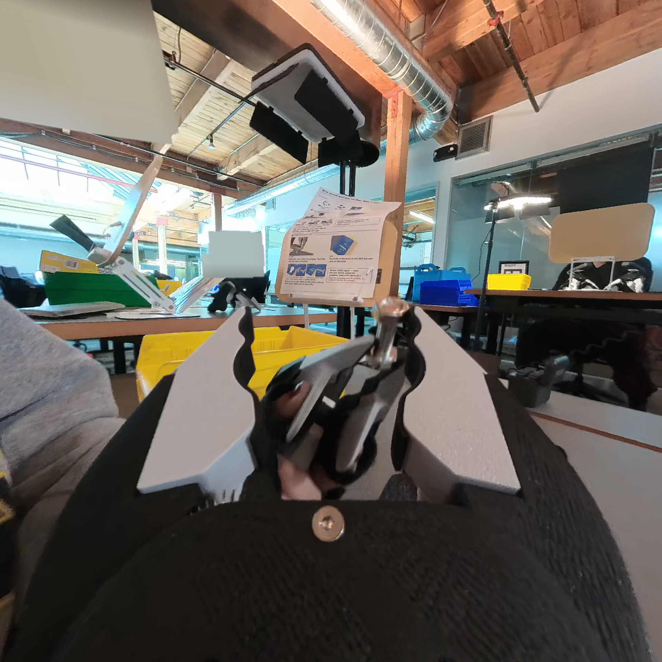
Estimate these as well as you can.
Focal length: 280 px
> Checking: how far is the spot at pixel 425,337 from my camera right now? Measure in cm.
I'd say 10.7 cm.
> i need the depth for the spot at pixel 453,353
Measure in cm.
The spot at pixel 453,353 sits about 9.8 cm away.
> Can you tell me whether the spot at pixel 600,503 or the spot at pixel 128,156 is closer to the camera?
The spot at pixel 600,503 sits closer.
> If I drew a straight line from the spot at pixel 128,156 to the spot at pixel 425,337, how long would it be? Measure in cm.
Close to 685.6 cm.
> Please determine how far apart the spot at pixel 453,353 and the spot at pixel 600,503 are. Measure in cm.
roughly 30.8 cm
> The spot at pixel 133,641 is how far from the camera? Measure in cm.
3.8 cm or so.
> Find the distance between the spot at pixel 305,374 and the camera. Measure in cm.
Around 18.5 cm.
